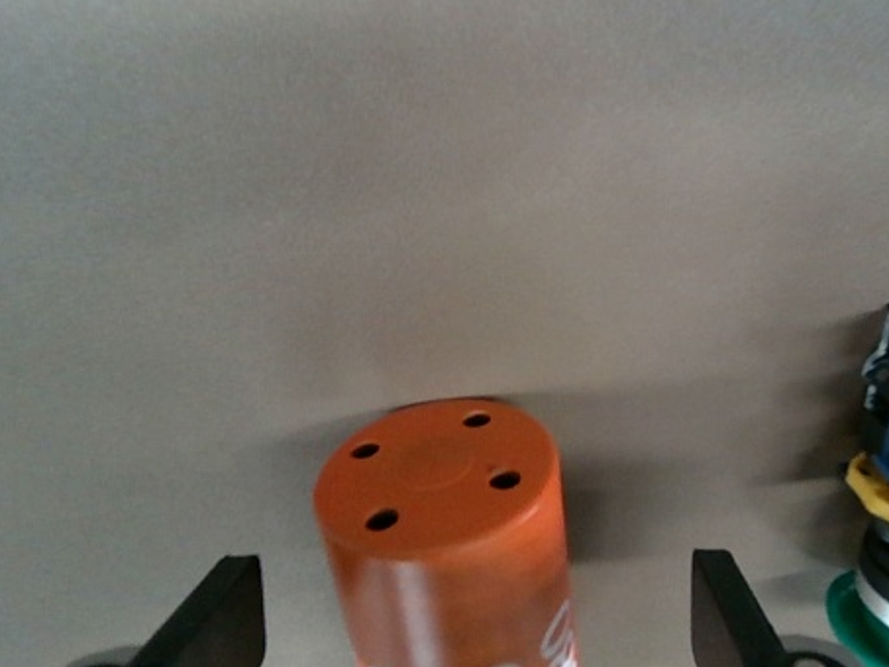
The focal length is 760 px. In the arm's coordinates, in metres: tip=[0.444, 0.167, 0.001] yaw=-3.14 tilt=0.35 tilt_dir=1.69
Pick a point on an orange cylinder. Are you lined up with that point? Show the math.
Orange cylinder: at (464, 571)
Where the gripper would land: (480, 572)
Offset right in the image ≈ -0.001 m
Offset up in the image ≈ 0.029 m
Image right, in the arm's axes = (cos(yaw), sin(yaw)) = (cos(-3.14), sin(-3.14)) = (-1.000, -0.002)
Image up, in the arm's axes = (-sin(yaw), cos(yaw)) = (0.002, -1.000)
Move = offset right * image right + offset up * image up = -0.001 * (-1.000, -0.002) + 0.029 * (0.002, -1.000) = (0.001, -0.029) m
Target = tip + move = (0.444, 0.167) + (0.001, -0.029) = (0.445, 0.138) m
Distance to move = sqrt(0.001^2 + (-0.029)^2) = 0.029 m
Lined up (within 0.02 m)? 0.029 >= 0.02, so no
